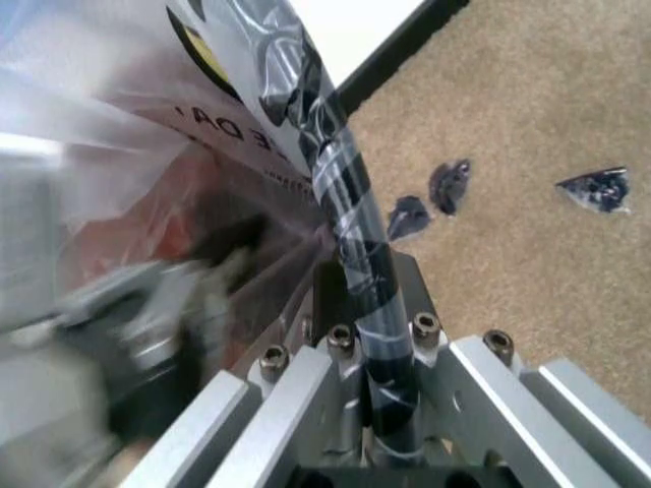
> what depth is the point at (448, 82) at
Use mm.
about 483 millimeters
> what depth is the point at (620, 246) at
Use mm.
about 336 millimeters
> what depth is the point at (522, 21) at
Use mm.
about 448 millimeters
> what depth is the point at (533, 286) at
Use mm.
about 366 millimeters
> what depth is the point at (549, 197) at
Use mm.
about 380 millimeters
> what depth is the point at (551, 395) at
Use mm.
about 72 millimeters
